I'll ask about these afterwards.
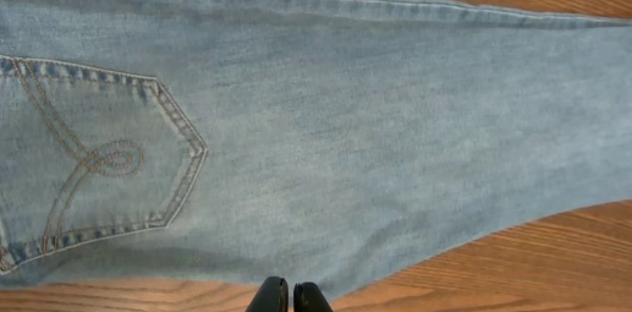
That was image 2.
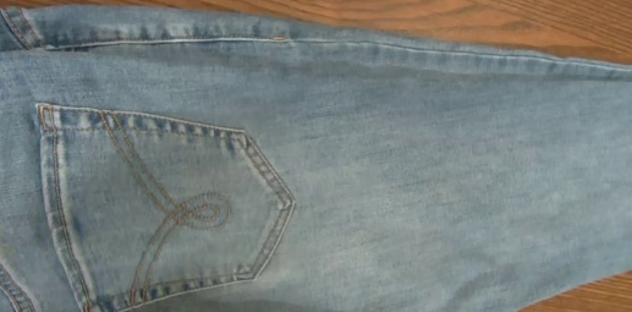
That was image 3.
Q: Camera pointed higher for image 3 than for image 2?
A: yes
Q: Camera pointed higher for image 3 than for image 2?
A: yes
